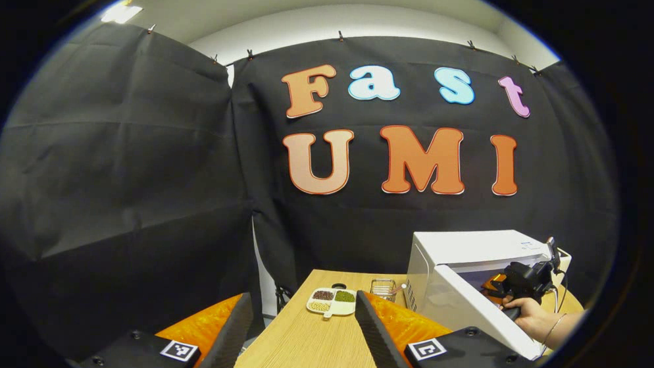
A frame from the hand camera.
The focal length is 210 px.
farther from lens, the microwave oven at (472, 250) or the small divided dish at (331, 300): The small divided dish
the spot at pixel (331, 326) distance from lens: 46 centimetres
farthest of the spot at pixel (339, 66) and the spot at pixel (172, 310): The spot at pixel (339, 66)
less depth (the spot at pixel (317, 299) vs the spot at pixel (373, 188)): The spot at pixel (317, 299)
the small divided dish at (331, 300) to the microwave oven at (472, 250) straight line: 46 centimetres
camera-to-spot at pixel (424, 196) distance: 81 centimetres
